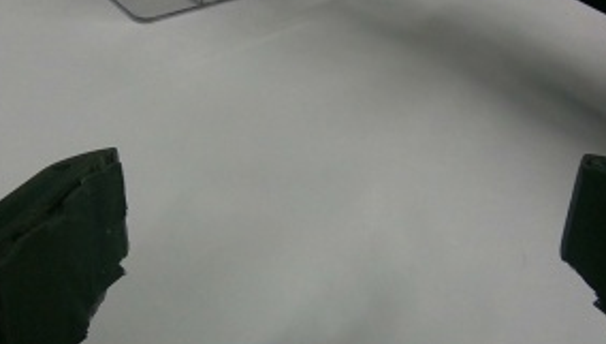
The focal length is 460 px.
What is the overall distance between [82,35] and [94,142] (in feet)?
0.255

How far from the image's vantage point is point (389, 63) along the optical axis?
0.290m

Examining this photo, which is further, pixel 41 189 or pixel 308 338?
pixel 308 338

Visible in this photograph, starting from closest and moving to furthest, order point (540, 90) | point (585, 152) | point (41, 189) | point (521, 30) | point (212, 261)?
point (41, 189) < point (212, 261) < point (585, 152) < point (540, 90) < point (521, 30)

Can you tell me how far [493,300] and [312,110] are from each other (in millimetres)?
122

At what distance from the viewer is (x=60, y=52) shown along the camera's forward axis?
0.224m

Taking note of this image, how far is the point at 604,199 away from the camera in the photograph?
0.259 ft

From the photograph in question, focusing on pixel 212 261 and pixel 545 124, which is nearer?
pixel 212 261

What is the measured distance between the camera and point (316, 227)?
19.2 centimetres

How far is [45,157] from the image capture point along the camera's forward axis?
182 millimetres

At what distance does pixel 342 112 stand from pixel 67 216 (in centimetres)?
18.9

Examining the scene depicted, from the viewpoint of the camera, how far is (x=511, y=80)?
31.1 centimetres

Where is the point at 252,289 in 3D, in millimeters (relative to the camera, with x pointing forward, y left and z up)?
(166, 18, -42)

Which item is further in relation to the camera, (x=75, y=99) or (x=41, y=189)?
(x=75, y=99)

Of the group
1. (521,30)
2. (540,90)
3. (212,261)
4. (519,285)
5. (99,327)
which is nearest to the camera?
(99,327)

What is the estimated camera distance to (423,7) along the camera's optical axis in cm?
35.4

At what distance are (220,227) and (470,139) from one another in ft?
0.494

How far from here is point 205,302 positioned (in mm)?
159

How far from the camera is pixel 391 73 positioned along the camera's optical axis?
0.923 feet

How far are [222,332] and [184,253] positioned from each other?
0.107ft

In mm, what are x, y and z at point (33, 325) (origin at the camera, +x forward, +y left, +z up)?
(62, 36, -20)

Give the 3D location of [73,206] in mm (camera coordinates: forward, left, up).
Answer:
(71, 35, -5)

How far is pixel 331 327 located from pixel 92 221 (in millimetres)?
109
